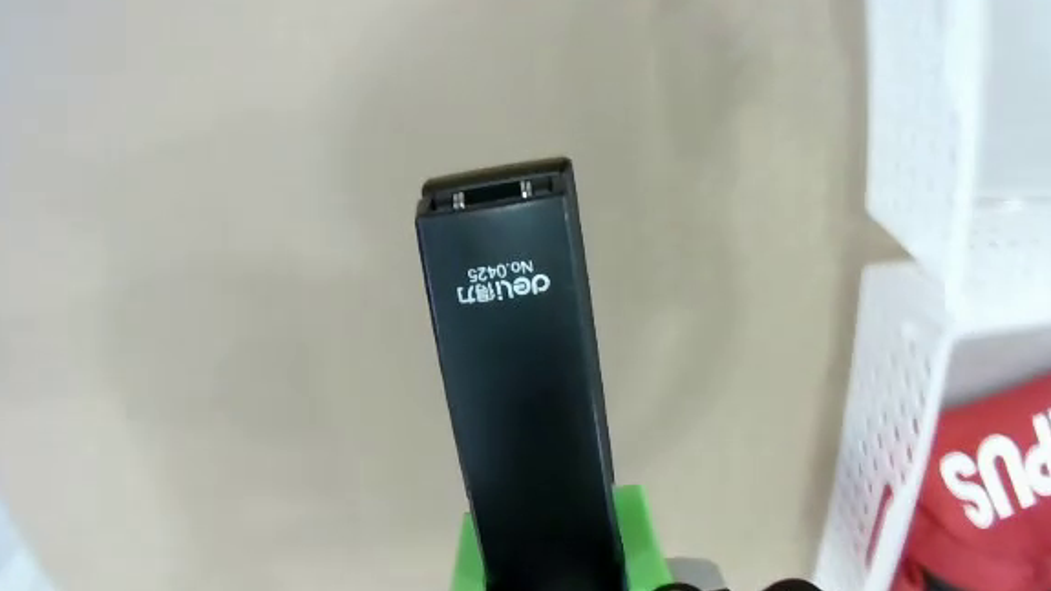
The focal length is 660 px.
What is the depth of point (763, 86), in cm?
20.7
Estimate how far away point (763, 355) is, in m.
0.259
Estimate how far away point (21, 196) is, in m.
0.205
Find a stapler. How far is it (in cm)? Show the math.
Location: (520, 429)
Edges: (456, 448), (605, 426)
Span in pixels = √((605 − 456)² + (448 − 426)²) = 151 px
Physical span ≈ 2.7 cm
Depth = focal length × physical span ÷ span in pixels = 660 × 2.7 ÷ 151 = 11.8 cm
